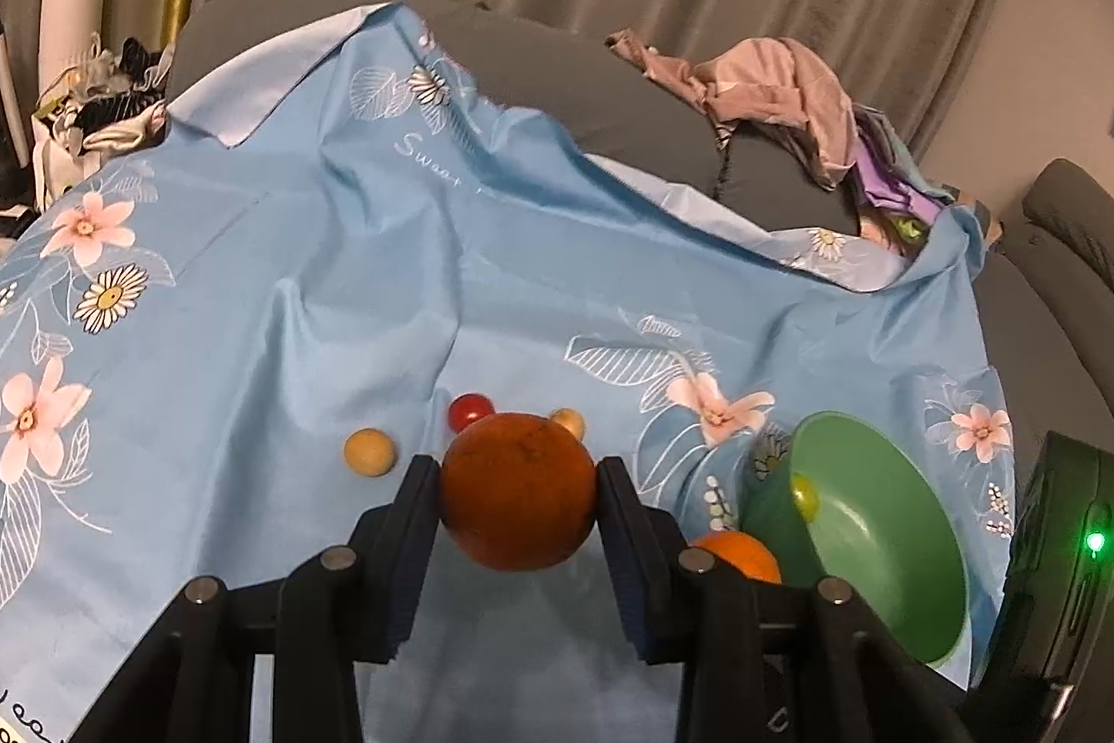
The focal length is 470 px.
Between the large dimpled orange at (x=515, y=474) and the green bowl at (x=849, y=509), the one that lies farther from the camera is the green bowl.
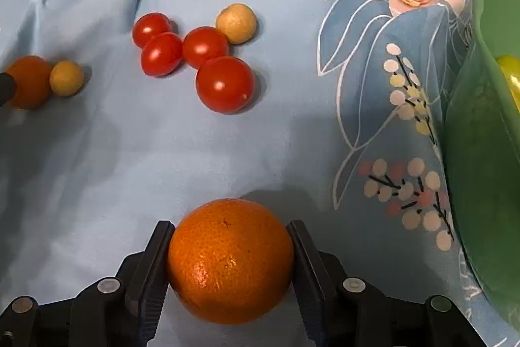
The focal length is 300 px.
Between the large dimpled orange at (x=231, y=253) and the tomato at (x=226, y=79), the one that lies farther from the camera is the tomato.
